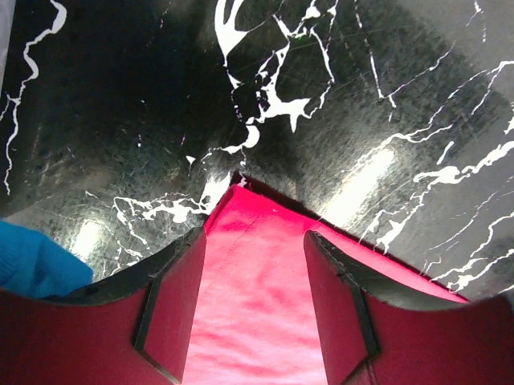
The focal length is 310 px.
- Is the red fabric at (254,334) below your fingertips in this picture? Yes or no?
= yes
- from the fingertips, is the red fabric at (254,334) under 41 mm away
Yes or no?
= no
